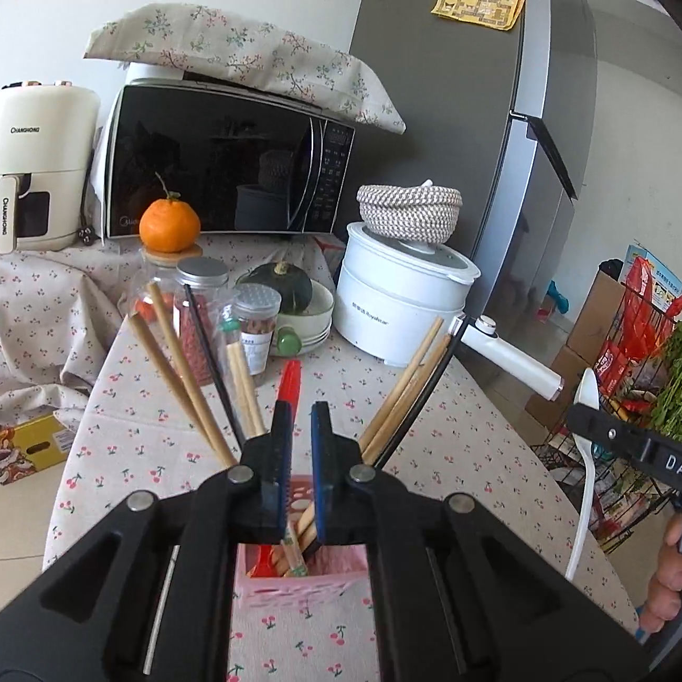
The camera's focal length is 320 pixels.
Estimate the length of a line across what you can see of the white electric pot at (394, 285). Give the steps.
True size ≈ 18.7 cm
Edges: (338, 283), (453, 315)
Size in pixels = √((453 − 338)² + (315 − 283)²) = 119 px
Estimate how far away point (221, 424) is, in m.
0.331
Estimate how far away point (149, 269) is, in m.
0.390
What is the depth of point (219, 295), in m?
0.326
